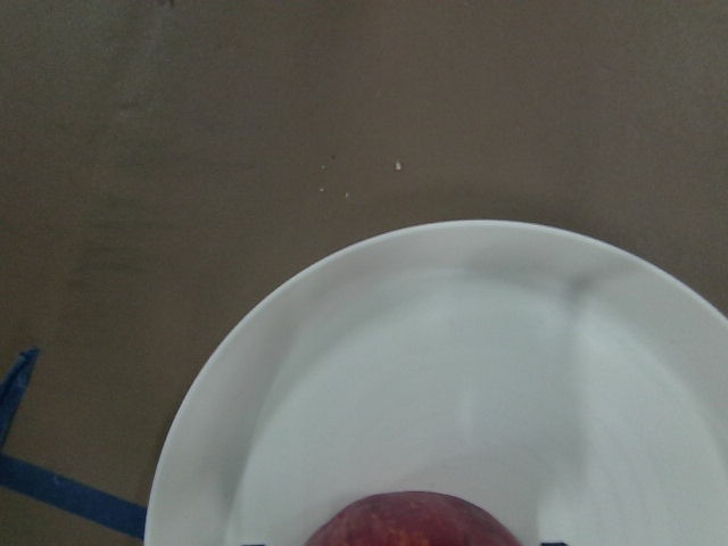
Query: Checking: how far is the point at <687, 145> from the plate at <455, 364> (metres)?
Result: about 0.102 m
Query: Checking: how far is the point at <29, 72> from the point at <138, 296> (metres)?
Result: about 0.092 m
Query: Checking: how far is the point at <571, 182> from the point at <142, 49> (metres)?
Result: about 0.153 m
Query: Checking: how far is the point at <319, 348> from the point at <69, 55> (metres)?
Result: about 0.138 m
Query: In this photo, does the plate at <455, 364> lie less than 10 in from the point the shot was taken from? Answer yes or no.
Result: yes
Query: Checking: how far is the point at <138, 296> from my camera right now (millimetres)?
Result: about 175 mm
